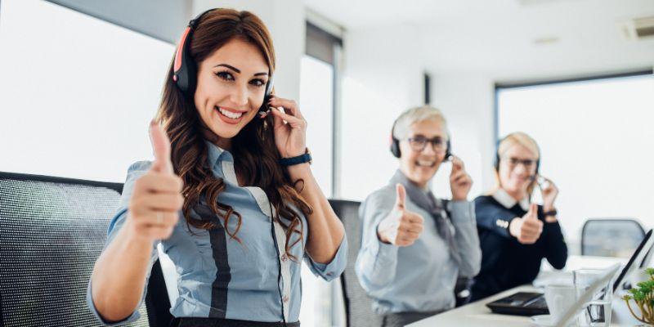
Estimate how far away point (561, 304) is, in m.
1.378
